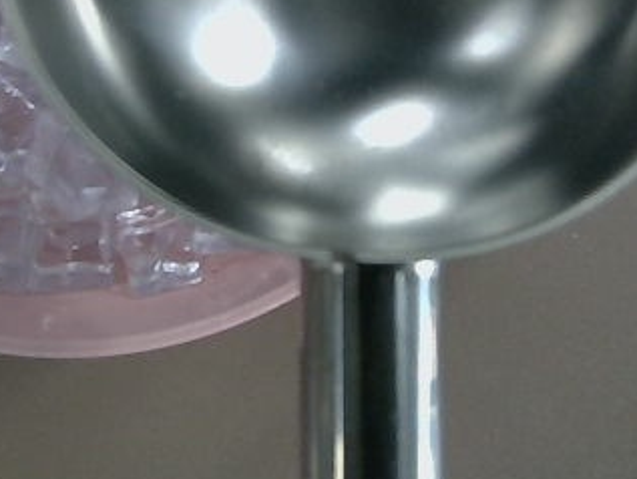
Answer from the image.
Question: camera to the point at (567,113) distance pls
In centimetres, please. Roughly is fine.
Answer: 14

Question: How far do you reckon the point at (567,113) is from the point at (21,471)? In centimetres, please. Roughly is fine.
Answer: 22

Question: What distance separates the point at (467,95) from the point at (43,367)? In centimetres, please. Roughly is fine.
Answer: 20

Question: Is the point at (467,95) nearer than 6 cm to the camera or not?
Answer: no

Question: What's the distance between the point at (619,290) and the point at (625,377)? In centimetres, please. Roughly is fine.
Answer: 3

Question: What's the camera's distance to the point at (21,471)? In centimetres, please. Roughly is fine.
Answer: 30

